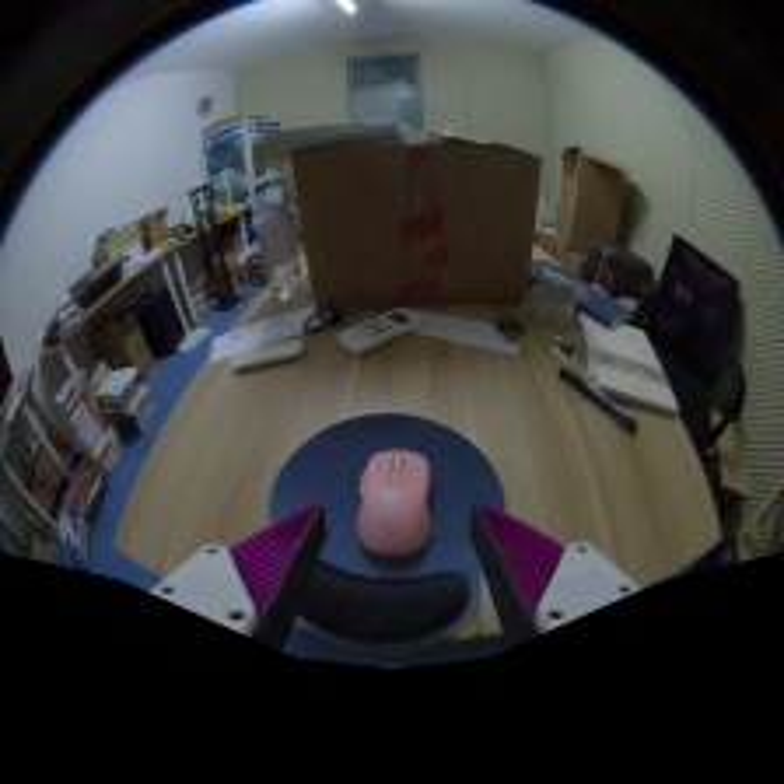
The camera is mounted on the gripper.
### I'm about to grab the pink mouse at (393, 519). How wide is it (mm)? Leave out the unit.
52

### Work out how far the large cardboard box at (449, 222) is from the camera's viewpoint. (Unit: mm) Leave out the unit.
445

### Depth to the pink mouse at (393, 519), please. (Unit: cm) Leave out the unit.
22.9

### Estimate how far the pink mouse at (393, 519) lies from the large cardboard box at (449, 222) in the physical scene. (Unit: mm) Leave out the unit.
448

